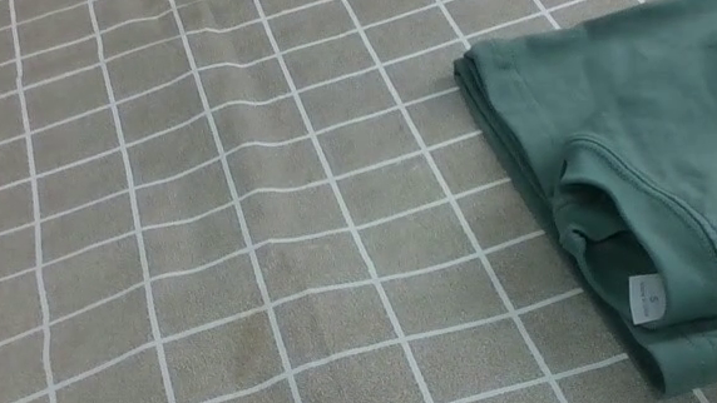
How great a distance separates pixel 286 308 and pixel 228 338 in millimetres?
27

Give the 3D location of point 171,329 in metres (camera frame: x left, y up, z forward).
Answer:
(0.080, -0.055, 0.485)

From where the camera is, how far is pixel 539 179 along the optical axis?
49.1 cm

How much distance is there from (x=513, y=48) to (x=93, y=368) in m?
0.251

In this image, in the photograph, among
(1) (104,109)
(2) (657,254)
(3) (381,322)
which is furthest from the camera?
(1) (104,109)

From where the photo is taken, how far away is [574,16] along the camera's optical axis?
58.4cm

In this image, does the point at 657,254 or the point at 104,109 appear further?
the point at 104,109

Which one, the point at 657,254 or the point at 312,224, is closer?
the point at 657,254

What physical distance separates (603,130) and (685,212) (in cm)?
6.0

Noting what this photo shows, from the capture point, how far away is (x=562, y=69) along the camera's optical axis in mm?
547

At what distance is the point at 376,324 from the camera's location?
0.462 meters

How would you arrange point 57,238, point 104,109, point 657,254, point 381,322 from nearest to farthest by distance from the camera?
point 657,254
point 381,322
point 57,238
point 104,109

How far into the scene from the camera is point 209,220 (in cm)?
53.2

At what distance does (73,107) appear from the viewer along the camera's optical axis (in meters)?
0.625

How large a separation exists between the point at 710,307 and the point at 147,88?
1.120 feet

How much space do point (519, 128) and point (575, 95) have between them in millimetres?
37

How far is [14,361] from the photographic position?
0.491 metres

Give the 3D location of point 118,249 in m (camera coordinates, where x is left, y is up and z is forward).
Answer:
(0.111, -0.023, 0.531)

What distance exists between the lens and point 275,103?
58.8 cm

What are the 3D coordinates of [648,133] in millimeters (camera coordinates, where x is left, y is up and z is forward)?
(-120, 28, 466)

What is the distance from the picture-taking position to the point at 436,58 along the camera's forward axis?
58.6 centimetres

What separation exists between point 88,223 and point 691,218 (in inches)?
11.21

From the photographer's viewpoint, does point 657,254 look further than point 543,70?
No
